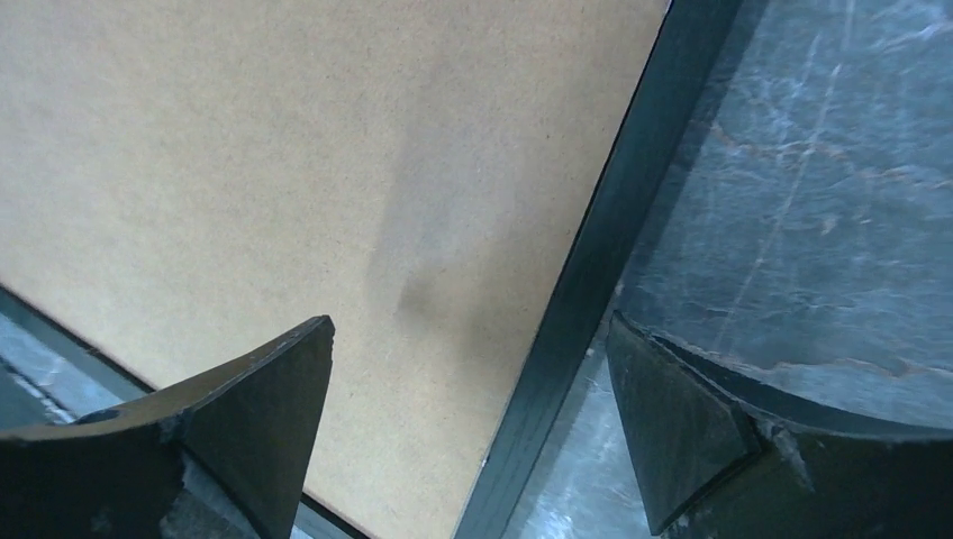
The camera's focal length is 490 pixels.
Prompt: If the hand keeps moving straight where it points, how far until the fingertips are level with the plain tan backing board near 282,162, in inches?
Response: 2.5 in.

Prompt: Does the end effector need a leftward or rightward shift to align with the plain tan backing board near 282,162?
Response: Left.

